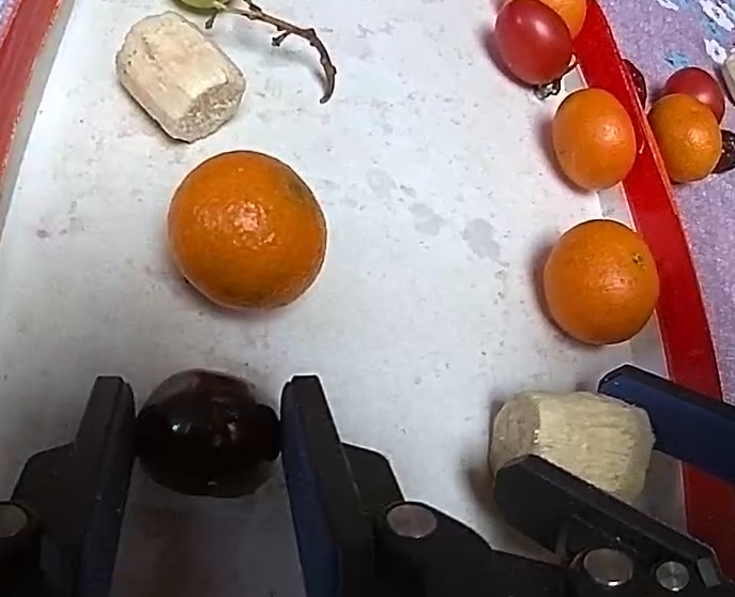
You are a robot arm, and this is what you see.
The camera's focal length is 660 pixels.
Q1. So is the surface at 290,60 further from the camera than 40cm, would you say?
A1. no

Q2. what is distance of the surface at 607,508 to the camera
I need it in centimetres. Answer in a sentence.
A2. The depth of the surface at 607,508 is 12.2cm.

Q3. What's the range from the camera to the surface at 195,217? I need it in centimetres. Answer in a sentence.
A3. Relative to the camera, the surface at 195,217 sits at a depth of 12.8cm.

Q4. Is the surface at 552,64 at less than 50cm from the camera?
A4. yes

Q5. How far away from the viewer does the surface at 162,70 sit? I need it in centimetres. Answer in a sentence.
A5. Seen from the camera, the surface at 162,70 lies at a depth of 15.0cm.

